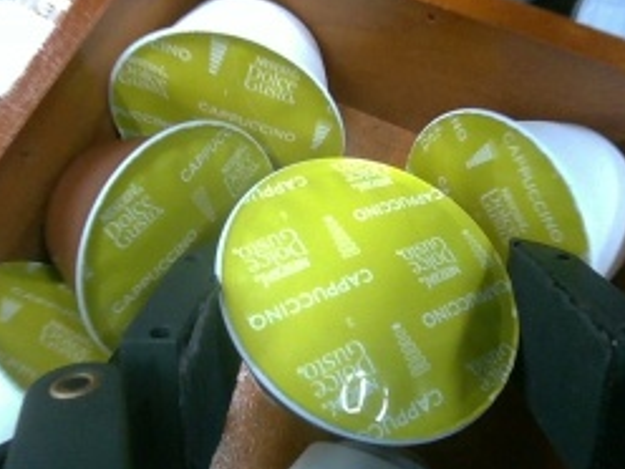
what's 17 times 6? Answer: 17 times 6 is 102.
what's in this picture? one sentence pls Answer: Dolce Gusto cappuccino capsules with green lids in a wooden container, with dark gripper fingers in the foreground.
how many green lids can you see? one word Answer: Five
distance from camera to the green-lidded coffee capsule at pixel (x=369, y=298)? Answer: In camera coordinates, the green-lidded coffee capsule at pixel (x=369, y=298) has a depth of 82 millimeters.
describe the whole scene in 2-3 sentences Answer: A wooden container holds several coffee capsules with green lids printed with Dolce Gusto and Cappuccino. Most of the visible capsule bodies are white, and one is brown. Dark gripper fingers sit on either side of the capsule nearest the camera.
